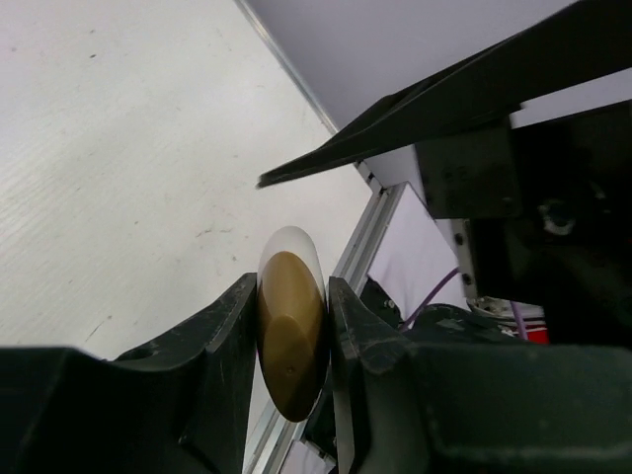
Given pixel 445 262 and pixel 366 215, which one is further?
pixel 445 262

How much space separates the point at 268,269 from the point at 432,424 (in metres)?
0.098

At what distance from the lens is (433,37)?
436 mm

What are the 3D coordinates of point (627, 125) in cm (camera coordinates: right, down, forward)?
(10.1, -3.6, 12.1)

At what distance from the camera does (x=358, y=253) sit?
1.595ft

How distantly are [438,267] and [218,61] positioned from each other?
0.434m

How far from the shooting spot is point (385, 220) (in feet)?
1.766

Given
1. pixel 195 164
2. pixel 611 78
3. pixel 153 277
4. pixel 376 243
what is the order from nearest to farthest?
pixel 153 277, pixel 195 164, pixel 611 78, pixel 376 243

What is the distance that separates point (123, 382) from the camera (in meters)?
0.032

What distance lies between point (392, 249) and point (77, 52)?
40.5cm

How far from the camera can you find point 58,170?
264 mm

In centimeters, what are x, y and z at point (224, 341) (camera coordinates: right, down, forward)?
(-1.8, 2.1, 8.3)

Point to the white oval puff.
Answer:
(292, 342)

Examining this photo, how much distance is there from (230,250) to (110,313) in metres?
0.114

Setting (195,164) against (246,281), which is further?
(195,164)

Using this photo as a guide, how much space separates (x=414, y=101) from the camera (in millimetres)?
126

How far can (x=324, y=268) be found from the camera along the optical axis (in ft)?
1.416

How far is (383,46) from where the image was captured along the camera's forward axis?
46.2 cm
